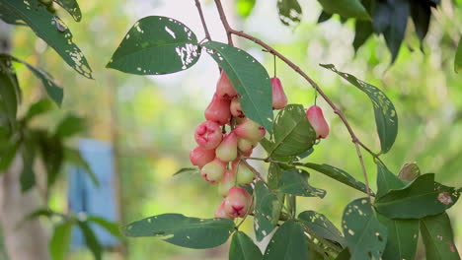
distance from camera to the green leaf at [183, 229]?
116.6 centimeters
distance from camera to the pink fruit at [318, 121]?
127.7 centimeters
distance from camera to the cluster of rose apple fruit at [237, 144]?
124.6 centimeters
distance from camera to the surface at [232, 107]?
123.5 centimeters
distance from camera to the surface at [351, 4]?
125.0 centimeters
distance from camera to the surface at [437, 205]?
122.1 centimeters
